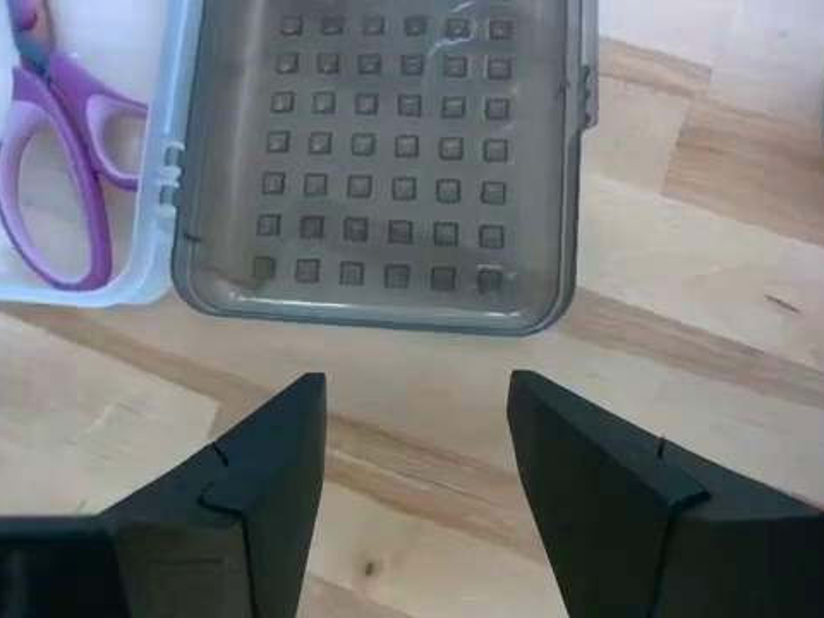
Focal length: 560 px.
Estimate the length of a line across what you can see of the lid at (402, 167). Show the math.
Actual size ≈ 14.3 cm
Edge pixels: (158, 167), (577, 167)
Apparent size = 577 − 158 = 419 px
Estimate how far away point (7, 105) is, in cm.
23.6
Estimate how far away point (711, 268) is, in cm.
20.8
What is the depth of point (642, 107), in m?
0.220
